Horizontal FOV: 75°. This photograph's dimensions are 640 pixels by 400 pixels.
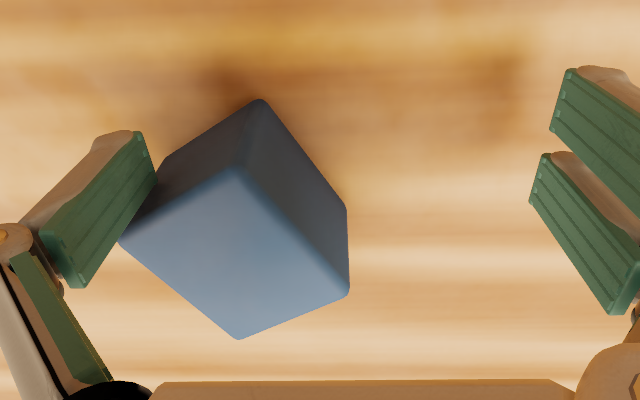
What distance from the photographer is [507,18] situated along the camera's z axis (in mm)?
131

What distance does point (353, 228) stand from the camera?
0.183m

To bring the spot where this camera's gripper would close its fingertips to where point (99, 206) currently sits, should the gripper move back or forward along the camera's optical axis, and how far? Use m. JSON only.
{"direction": "back", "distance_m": 0.025}

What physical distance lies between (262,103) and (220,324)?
0.254 feet

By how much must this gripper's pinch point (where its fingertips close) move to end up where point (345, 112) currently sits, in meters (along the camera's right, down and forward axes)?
(0.002, -0.016, 0.022)

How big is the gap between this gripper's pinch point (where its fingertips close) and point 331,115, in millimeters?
27

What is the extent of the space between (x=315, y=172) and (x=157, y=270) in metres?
0.064

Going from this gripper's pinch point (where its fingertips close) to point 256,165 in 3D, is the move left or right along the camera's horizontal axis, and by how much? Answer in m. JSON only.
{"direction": "left", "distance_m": 0.025}

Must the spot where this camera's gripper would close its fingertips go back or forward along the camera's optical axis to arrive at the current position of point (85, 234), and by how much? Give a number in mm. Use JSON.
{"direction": "back", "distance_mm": 30}

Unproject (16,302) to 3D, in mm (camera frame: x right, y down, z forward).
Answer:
(-53, 18, 73)

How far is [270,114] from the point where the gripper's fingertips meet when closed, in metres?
0.031

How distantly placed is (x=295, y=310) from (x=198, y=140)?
68 millimetres

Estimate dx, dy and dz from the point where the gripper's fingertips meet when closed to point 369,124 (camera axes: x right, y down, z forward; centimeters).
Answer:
(1.1, -1.2, 2.4)

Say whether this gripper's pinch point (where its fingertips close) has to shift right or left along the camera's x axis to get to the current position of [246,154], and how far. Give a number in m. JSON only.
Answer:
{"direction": "left", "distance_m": 0.027}

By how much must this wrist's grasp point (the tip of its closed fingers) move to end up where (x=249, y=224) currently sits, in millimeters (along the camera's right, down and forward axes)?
(-27, 23, -11)

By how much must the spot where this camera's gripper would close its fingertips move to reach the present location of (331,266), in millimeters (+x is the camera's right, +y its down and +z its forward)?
(-3, 37, 3)

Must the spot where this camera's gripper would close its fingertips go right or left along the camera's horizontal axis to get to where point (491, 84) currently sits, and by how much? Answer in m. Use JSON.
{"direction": "right", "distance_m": 0.052}

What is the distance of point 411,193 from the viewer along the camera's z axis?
0.563 feet

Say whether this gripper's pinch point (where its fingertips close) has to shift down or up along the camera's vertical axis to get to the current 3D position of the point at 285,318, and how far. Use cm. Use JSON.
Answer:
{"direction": "down", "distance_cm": 5.6}

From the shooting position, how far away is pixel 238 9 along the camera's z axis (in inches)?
5.18
